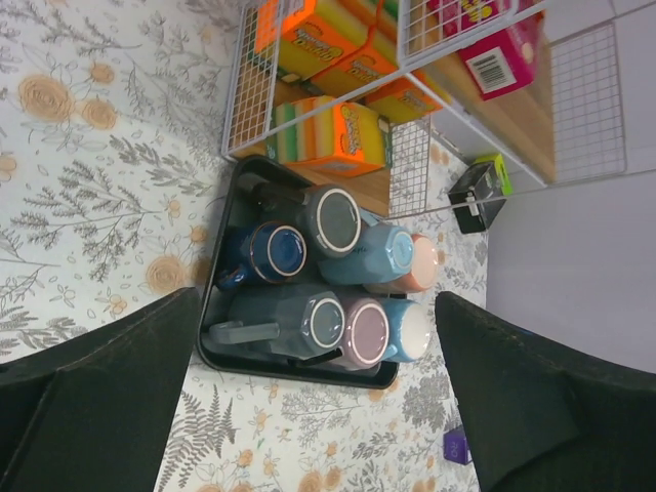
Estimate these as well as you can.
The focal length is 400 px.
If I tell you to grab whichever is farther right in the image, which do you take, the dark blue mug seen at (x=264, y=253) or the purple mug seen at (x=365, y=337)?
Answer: the purple mug
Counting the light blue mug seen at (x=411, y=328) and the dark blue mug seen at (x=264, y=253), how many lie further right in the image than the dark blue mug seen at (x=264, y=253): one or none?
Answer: one
